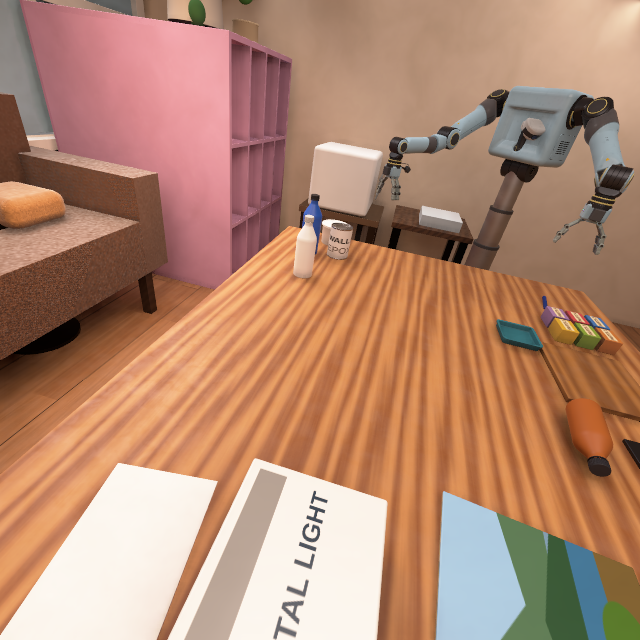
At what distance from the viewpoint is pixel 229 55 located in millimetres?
1773

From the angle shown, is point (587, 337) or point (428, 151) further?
point (428, 151)

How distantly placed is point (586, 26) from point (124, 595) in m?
3.492

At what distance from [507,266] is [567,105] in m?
1.834

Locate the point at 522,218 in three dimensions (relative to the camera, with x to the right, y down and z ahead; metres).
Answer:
(1.717, -0.861, 2.842)

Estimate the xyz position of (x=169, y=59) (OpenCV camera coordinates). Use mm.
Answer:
(-829, -1435, 1847)

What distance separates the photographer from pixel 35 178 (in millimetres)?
1883

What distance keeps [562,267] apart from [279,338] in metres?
3.090

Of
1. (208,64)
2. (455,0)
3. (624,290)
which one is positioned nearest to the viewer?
(208,64)

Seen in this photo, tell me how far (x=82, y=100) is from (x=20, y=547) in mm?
2567

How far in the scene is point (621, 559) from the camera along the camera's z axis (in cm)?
54.7

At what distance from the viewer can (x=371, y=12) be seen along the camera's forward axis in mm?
2410

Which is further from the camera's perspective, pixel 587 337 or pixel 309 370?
pixel 587 337

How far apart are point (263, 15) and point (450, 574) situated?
3470 mm

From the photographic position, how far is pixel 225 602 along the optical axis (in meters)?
0.314

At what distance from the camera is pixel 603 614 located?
0.472 meters

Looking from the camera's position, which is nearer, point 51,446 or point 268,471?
point 268,471

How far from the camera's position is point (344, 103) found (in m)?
2.733

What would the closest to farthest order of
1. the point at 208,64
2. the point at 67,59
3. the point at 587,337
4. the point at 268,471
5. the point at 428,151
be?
the point at 268,471 → the point at 587,337 → the point at 428,151 → the point at 208,64 → the point at 67,59

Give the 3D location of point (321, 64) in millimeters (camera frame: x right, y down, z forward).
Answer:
(12, -2011, 2638)

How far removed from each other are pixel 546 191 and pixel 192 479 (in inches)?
127.33

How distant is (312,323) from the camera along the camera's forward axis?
991mm

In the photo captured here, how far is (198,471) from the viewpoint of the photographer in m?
0.570
